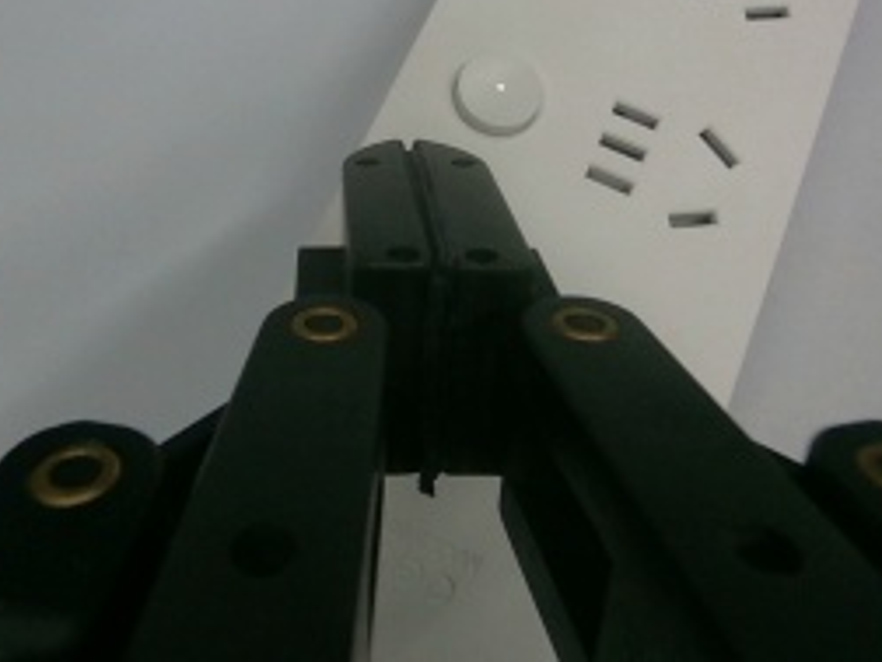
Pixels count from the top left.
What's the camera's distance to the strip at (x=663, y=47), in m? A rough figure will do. approx. 0.13 meters
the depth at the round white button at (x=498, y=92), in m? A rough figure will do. approx. 0.13 meters
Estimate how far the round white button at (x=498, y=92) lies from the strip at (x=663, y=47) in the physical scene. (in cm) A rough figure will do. approx. 3 centimeters
